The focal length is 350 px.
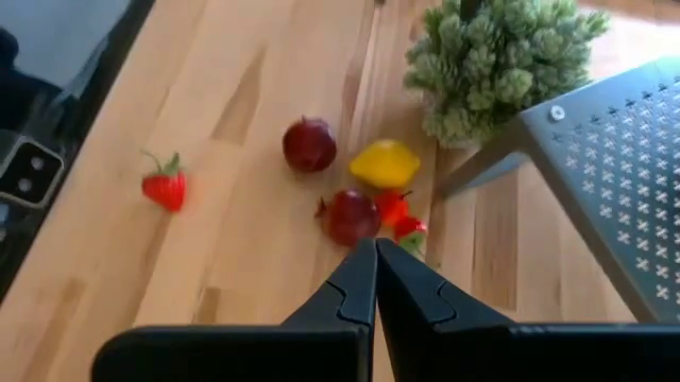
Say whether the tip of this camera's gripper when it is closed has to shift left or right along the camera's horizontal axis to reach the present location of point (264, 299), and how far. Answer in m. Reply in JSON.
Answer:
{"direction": "left", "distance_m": 0.077}

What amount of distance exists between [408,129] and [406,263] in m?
0.275

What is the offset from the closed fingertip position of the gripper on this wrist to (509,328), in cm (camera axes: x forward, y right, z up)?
(-7.3, 0.7, 0.4)

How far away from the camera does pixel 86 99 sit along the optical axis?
30.7 cm

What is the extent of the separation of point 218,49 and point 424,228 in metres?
0.268

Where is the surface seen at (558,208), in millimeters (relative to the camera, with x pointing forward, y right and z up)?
(338, 209, -17)

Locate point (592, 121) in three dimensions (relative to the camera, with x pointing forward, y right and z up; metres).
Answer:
(0.206, 0.148, 0.042)

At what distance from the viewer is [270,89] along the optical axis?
1.104 ft

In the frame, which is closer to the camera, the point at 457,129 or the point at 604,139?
the point at 604,139

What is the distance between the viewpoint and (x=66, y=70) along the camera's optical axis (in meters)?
0.308

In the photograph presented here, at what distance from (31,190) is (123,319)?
0.388 ft

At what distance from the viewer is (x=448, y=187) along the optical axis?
1.011 ft

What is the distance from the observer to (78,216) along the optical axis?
10.82 inches

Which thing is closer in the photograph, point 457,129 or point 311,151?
point 457,129

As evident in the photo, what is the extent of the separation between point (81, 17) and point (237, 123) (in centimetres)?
19.1

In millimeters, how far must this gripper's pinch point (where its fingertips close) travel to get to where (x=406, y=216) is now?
184

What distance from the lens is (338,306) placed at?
0.064m

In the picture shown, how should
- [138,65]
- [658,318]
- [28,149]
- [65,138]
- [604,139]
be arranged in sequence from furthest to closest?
1. [138,65]
2. [65,138]
3. [28,149]
4. [604,139]
5. [658,318]

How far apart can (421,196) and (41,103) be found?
32.1 cm

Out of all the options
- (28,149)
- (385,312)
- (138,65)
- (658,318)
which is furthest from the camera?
(138,65)

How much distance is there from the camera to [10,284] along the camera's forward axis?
0.832ft

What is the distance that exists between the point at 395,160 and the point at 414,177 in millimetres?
47

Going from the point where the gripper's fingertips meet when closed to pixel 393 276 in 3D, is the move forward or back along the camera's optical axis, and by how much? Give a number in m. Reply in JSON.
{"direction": "back", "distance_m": 0.030}

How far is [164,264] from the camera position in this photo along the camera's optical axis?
0.893 feet

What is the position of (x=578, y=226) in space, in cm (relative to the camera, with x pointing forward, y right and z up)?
(19.3, 13.1, -2.0)

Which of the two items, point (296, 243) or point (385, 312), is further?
point (296, 243)

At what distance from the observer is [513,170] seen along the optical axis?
34.5 cm
